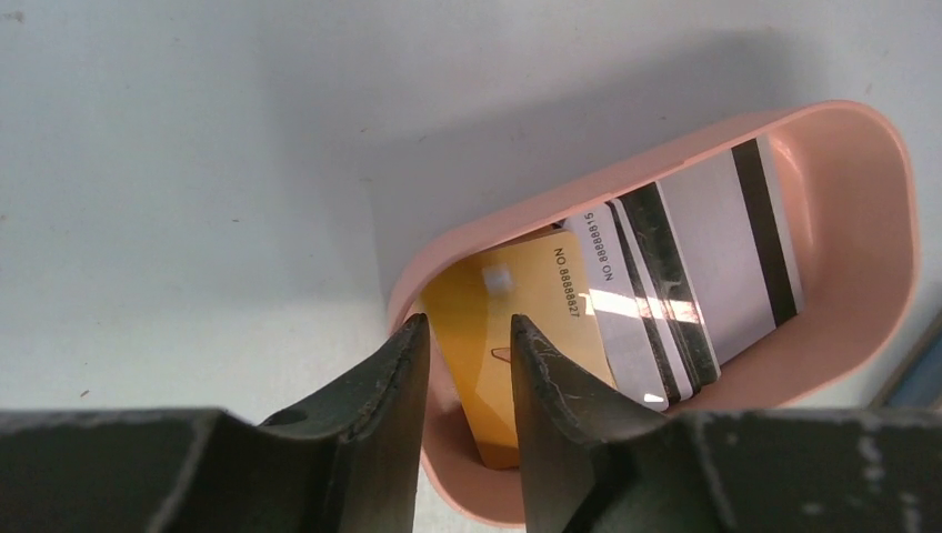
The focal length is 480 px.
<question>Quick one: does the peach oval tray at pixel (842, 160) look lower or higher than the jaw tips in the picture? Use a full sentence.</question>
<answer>In the picture, the peach oval tray at pixel (842, 160) appears higher than the jaw tips.</answer>
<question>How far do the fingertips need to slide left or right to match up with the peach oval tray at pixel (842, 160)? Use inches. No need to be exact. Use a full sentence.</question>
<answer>The arm's lateral step to align the jaws with the peach oval tray at pixel (842, 160) is 5 in right.</answer>
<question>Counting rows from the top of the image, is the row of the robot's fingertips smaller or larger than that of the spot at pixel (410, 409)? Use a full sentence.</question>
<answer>The row number is smaller for the robot's fingertips.</answer>
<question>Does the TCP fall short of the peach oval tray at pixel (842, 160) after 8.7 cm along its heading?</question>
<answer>no</answer>
